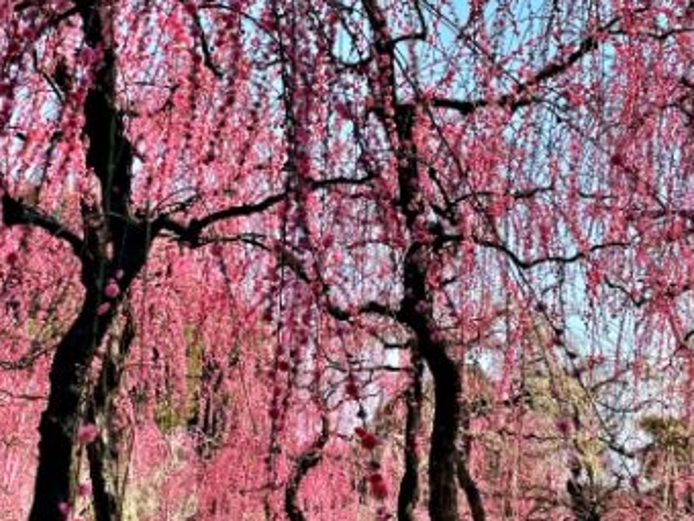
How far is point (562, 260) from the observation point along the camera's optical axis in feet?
18.7

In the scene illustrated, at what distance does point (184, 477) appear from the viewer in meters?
15.9

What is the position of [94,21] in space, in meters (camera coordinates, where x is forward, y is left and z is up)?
(3.41, 0.74, 0.71)

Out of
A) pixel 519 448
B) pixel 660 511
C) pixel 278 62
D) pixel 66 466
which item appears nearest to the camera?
pixel 278 62

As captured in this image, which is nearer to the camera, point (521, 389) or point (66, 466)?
point (66, 466)

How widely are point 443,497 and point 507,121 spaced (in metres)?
2.68

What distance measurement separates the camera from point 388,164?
3.11m

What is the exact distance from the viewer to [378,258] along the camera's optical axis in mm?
7026

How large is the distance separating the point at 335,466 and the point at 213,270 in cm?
771

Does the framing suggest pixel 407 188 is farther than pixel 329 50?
Yes

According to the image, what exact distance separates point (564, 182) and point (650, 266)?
1.05m

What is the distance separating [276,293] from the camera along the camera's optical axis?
2.55 metres

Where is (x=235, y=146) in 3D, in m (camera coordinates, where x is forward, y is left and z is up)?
(5.47, 0.52, 0.54)

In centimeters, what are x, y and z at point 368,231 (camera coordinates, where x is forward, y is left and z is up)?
(567, -10, 14)

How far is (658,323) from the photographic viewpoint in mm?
7595

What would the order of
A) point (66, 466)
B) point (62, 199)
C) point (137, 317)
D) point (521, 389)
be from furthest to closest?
1. point (521, 389)
2. point (62, 199)
3. point (137, 317)
4. point (66, 466)

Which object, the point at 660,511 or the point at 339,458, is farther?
the point at 660,511

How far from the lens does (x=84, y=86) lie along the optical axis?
2.97 metres

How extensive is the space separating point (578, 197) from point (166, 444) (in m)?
10.7

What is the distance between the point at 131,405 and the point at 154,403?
59cm

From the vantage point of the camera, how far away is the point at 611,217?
20.0 feet

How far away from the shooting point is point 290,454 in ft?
35.5

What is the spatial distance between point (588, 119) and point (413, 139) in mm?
1204
